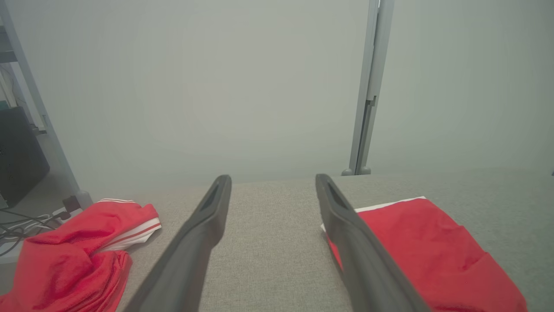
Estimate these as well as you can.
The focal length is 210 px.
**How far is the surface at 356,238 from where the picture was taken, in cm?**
6.9 cm

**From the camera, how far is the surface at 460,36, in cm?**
63.6 cm

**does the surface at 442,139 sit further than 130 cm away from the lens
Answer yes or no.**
no

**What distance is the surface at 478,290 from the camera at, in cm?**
19.1 cm

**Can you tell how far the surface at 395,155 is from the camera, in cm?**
80.4 cm

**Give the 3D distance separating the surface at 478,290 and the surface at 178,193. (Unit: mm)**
489 mm

